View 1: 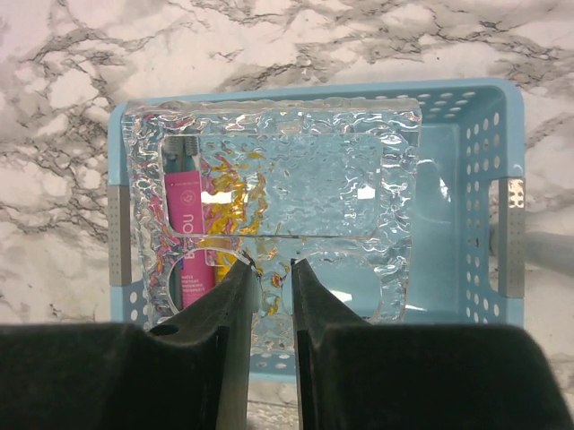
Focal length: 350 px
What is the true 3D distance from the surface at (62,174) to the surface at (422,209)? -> 37.1 cm
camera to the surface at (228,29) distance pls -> 34.1 cm
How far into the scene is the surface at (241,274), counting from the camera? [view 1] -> 11.6 cm
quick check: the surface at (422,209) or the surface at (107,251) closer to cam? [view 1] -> the surface at (422,209)
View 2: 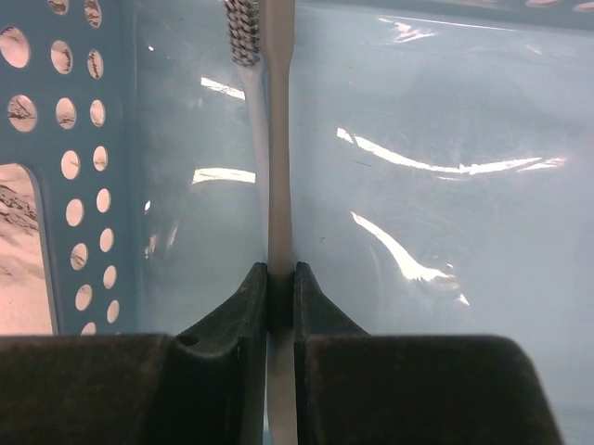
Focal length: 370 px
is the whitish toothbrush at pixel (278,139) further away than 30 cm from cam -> no
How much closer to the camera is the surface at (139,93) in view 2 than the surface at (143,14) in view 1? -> 23.0 cm
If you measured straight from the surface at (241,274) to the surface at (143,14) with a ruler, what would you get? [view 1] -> 35.6 cm
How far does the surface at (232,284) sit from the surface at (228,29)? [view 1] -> 31.4 cm
